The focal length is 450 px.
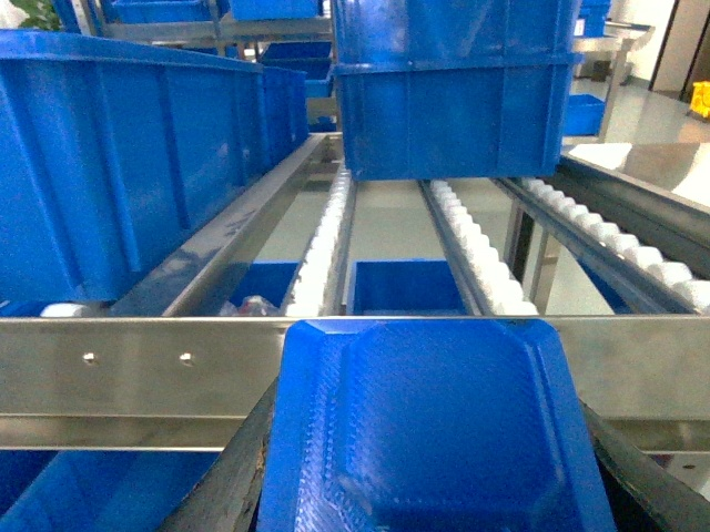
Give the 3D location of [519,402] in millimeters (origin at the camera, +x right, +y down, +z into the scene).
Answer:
(23, 18, 66)

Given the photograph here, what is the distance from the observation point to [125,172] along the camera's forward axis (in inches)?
12.82

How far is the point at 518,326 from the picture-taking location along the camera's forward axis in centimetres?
7.4

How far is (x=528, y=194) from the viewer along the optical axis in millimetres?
665

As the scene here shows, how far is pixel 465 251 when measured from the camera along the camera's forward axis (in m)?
0.436

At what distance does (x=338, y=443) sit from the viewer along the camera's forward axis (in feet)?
0.203

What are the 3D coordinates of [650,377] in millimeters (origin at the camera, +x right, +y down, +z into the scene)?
(164, 58, 259)

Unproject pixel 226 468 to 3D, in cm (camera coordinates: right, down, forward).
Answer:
(-2.0, 2.8, 6.6)

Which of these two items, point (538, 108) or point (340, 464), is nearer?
point (340, 464)

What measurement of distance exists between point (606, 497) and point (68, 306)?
34.9 cm

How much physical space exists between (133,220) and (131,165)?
0.040 metres

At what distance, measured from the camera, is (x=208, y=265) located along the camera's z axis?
1.079 feet

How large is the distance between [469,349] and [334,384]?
0.022m

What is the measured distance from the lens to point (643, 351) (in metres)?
0.254

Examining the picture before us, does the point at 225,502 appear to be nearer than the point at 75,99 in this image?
Yes

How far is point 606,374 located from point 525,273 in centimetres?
91.6

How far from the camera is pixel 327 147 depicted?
3.436ft

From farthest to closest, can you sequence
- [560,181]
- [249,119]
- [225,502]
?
[560,181] → [249,119] → [225,502]

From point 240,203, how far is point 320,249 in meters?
0.126

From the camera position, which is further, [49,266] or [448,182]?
[448,182]

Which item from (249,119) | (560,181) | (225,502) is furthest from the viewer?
(560,181)

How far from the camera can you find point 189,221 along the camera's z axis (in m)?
0.429

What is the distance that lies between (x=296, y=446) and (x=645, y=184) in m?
0.581
